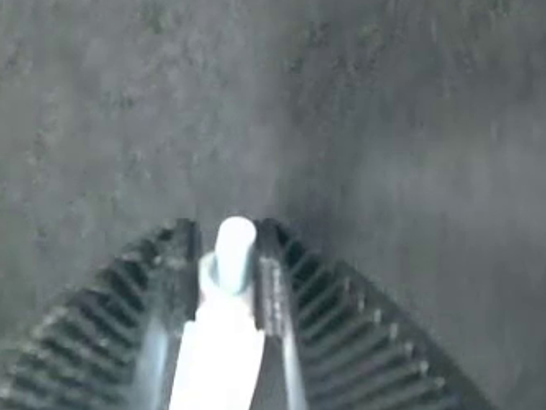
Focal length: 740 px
Pick the nearer of point <72, 335> and point <473, 132>.
(1) point <473, 132>
(2) point <72, 335>

(2) point <72, 335>

Taking depth into account, what's the distance between the pen at <210, 368> and point <69, 187>?
(1) 0.031 meters
(2) 0.044 meters

(2) 0.044 meters

Depth estimate for point <489, 186>, please.
(1) 0.206 meters
(2) 0.139 meters
(3) 0.093 meters

(2) 0.139 meters

Range to the pen at <210, 368>?
(1) 0.217 meters
(2) 0.142 meters

(2) 0.142 meters

